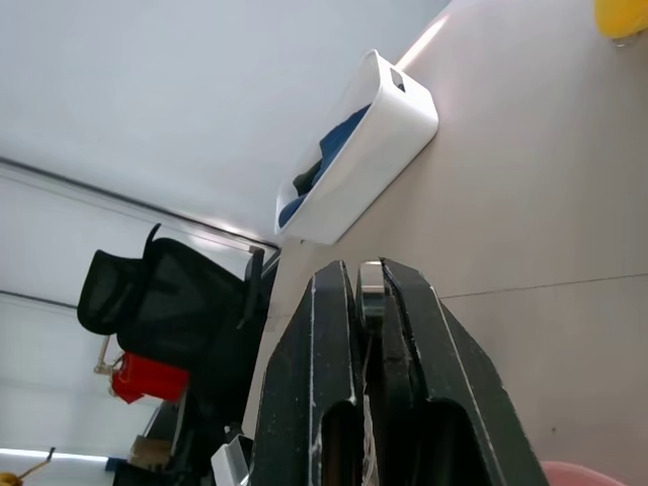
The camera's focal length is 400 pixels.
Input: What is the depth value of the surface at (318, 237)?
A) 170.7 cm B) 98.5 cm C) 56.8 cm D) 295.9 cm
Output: C
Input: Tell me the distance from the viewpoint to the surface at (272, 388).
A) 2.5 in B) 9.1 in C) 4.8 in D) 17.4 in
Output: A
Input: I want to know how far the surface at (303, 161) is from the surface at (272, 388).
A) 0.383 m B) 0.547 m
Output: B
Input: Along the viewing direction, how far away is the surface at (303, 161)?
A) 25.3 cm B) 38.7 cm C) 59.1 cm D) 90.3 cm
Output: C
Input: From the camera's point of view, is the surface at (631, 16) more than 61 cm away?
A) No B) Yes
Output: A
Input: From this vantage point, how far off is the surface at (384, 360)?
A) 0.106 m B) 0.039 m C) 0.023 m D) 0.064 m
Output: D
